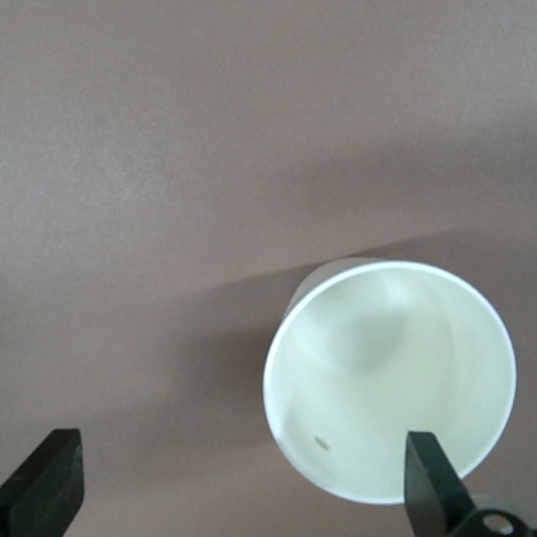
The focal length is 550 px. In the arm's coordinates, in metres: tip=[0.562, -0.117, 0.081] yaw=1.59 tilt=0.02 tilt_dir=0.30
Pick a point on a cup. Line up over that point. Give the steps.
Cup: at (390, 383)
Where the gripper would land: (254, 369)
Error right in the picture ≈ 0.058 m
Error up in the picture ≈ -0.002 m
Picture right, in the arm's axes = (cos(yaw), sin(yaw)) = (cos(1.59), sin(1.59)) = (-0.019, 1.000)
Picture up, in the arm's axes = (-sin(yaw), cos(yaw)) = (-1.000, -0.019)
Move = error right × picture right + error up × picture up = 0.058 × (-0.019, 1.000) + (-0.002) × (-1.000, -0.019) = (0.001, 0.058) m
Target = tip + move = (0.562, -0.117) + (0.001, 0.058) = (0.563, -0.059) m
Distance to move = √(0.001² + 0.058²) = 0.058 m
Lined up before the move (within 0.02 m)? 0.058 ≥ 0.02, so no
